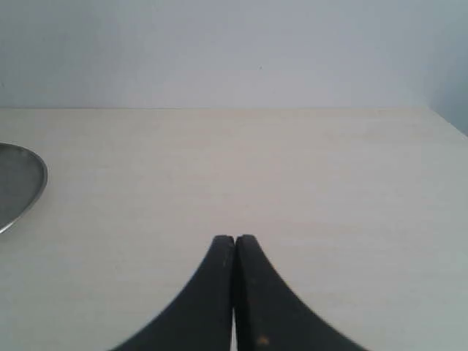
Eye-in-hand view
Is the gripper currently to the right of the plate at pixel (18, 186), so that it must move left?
yes
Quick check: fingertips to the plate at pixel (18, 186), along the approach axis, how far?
302mm
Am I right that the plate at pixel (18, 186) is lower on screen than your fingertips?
no
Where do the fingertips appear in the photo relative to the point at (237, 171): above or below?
below
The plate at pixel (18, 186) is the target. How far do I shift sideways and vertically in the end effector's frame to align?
255mm to the left, then 111mm down
